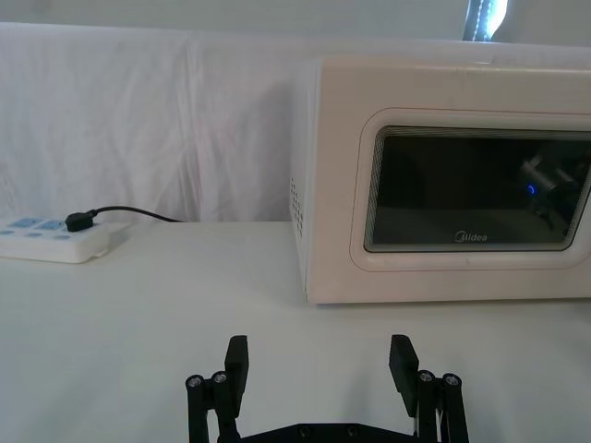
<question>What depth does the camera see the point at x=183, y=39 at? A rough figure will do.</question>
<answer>Estimated at 0.59 meters.</answer>
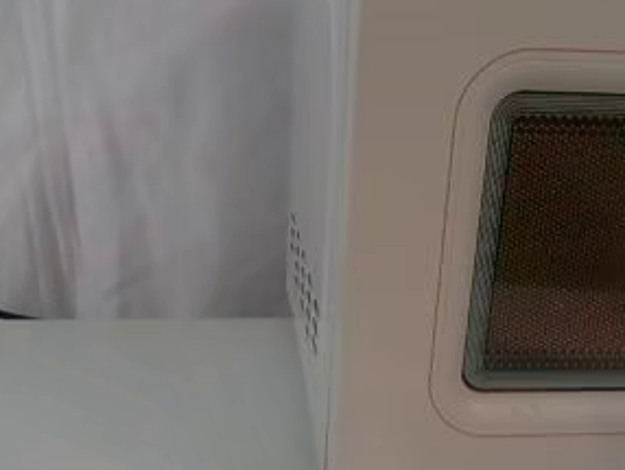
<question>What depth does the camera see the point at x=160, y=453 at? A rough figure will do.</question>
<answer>Estimated at 0.45 meters.</answer>
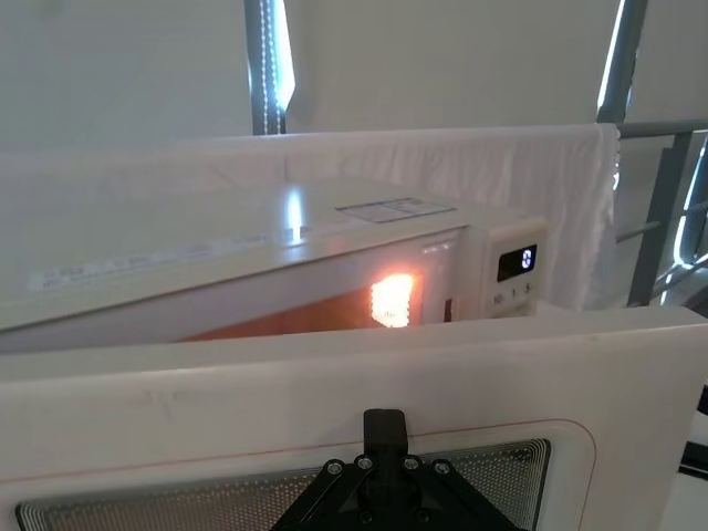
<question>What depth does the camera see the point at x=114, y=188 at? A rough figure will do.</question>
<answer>Estimated at 0.48 meters.</answer>
